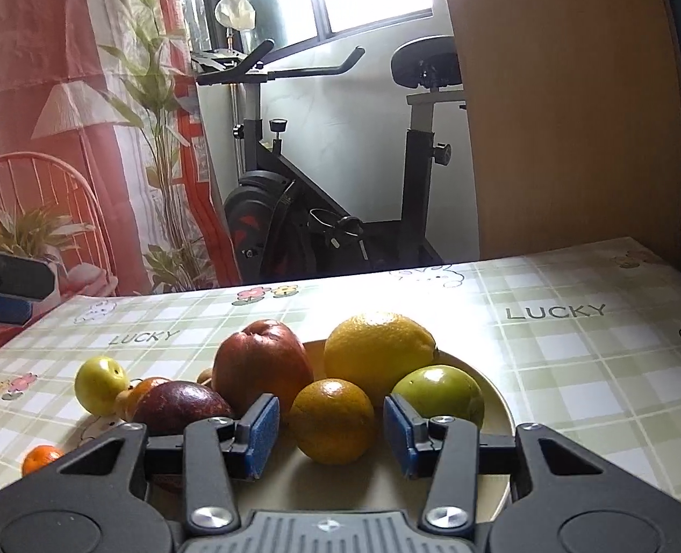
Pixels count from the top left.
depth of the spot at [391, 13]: 48.0 in
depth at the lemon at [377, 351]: 8.3 in
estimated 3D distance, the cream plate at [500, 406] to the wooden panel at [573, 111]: 16.8 in
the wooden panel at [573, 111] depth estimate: 16.5 in
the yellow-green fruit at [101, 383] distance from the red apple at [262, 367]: 5.7 in
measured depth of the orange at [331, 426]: 7.0 in
